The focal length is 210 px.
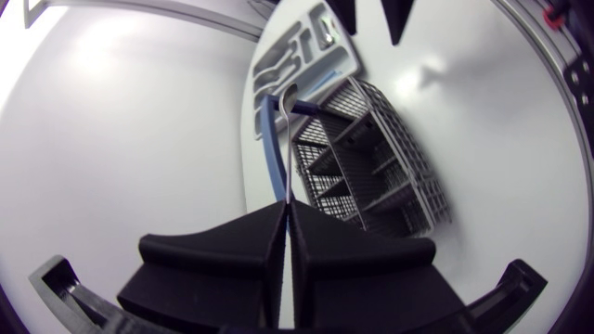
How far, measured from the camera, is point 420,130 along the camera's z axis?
10.88 inches

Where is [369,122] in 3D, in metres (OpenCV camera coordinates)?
(0.110, -0.038, 0.267)

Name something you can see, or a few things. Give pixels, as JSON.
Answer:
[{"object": "spoon", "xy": [290, 97]}]

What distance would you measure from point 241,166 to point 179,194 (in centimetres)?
27.3

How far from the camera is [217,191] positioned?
2.346 feet

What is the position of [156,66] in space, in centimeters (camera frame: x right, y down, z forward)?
(-58.3, -37.6, 74.3)

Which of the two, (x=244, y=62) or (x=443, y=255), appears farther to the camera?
(x=244, y=62)

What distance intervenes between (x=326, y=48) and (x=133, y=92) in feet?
2.40

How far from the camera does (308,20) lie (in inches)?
18.87

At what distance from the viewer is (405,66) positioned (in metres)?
0.30

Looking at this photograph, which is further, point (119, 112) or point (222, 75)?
point (222, 75)

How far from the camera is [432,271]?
3.7cm

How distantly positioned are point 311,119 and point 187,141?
1.899 feet

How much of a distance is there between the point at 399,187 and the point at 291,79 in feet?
1.24

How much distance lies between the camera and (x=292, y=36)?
56.9 centimetres

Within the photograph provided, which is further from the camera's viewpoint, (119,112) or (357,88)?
(119,112)

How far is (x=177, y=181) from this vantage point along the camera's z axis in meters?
0.64

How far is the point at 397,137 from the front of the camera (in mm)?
218
